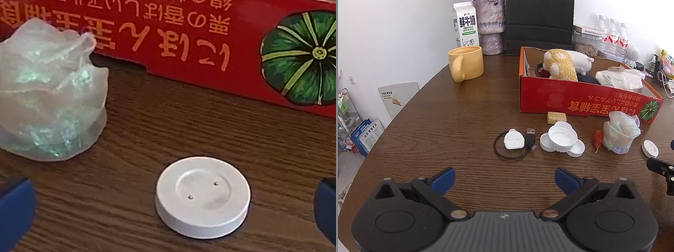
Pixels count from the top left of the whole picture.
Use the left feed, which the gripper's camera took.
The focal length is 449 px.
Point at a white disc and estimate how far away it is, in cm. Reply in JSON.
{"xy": [202, 198], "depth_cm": 18.3}
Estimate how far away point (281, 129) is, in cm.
23.8
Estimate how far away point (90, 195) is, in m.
0.192
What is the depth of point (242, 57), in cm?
24.1
